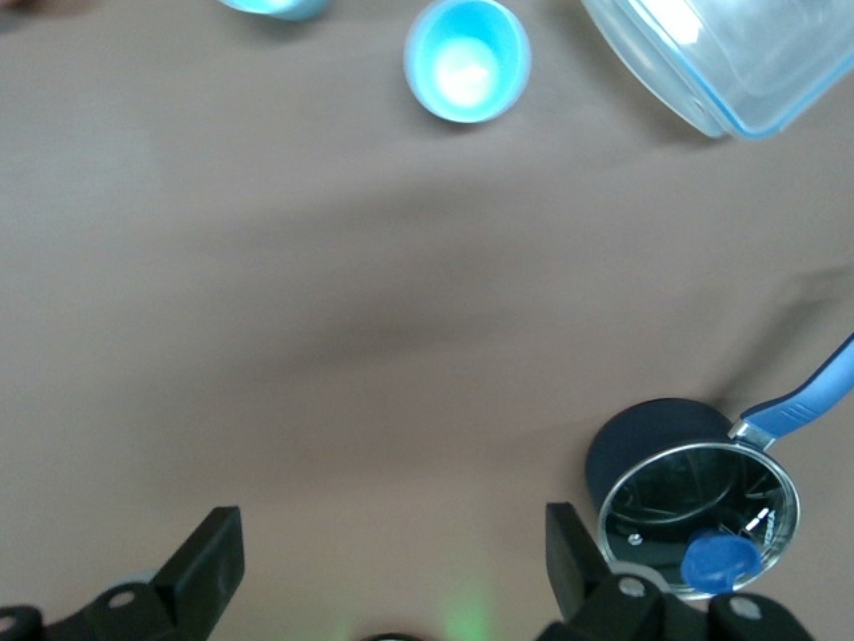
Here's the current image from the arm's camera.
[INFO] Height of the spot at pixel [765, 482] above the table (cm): 8
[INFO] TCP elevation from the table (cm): 33
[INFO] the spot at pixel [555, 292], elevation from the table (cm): 0
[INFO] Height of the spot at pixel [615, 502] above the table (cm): 8
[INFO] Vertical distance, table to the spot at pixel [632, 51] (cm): 5
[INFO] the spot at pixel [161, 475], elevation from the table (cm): 0
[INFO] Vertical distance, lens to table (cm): 46
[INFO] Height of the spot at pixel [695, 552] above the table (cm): 12
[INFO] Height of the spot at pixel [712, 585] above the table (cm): 13
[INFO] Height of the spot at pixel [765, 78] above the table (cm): 7
